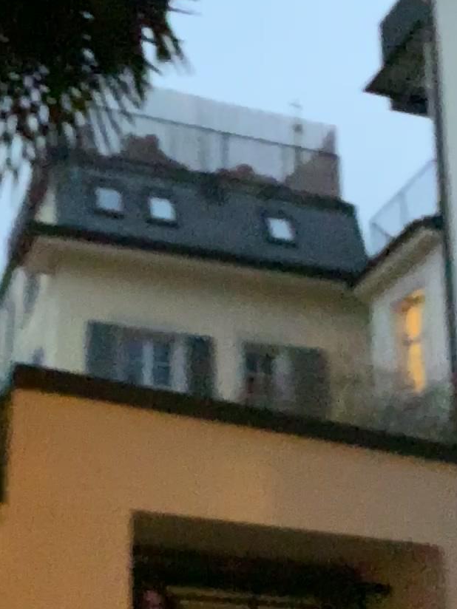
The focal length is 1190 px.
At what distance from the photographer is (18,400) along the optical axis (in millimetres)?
3891

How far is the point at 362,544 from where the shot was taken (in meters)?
4.50

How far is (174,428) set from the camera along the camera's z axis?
4103mm

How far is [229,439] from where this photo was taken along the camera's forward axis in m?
4.20

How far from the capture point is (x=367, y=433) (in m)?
4.64

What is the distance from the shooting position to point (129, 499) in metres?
3.88
